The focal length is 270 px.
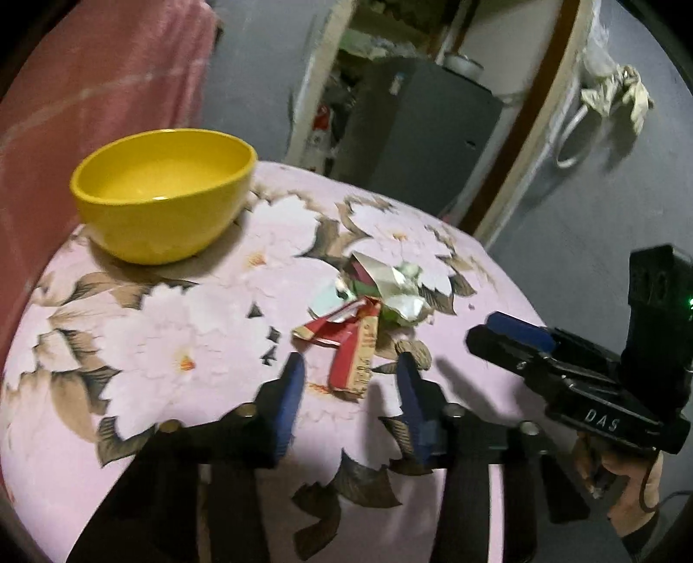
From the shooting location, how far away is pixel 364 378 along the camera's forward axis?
12.4 centimetres

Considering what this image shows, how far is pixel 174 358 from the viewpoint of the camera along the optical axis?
0.110 metres

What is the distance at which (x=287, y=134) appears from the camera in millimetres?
506

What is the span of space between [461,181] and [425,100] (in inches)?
17.13

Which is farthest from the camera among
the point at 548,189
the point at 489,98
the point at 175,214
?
the point at 489,98

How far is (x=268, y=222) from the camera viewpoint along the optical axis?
0.643ft

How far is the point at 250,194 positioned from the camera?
20.7 cm

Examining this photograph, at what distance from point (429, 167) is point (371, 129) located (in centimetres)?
29.8

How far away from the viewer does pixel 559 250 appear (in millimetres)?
667

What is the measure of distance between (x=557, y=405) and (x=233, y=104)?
643 mm

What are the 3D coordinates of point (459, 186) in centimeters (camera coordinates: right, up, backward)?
(51.9, 48.9, -109.3)

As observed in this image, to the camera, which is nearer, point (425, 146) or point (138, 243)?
point (138, 243)

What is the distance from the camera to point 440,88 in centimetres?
74.1

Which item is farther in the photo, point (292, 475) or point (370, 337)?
point (370, 337)

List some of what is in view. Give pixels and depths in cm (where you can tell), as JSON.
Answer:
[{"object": "table", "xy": [130, 455]}, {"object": "red wrapper", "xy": [351, 355], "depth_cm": 13.1}, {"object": "yellow bowl", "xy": [165, 204], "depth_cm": 10.1}]

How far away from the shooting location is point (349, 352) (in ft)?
0.440

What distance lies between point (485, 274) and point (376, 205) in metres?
0.128

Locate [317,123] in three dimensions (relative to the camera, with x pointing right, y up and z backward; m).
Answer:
(-0.163, 0.912, -1.228)
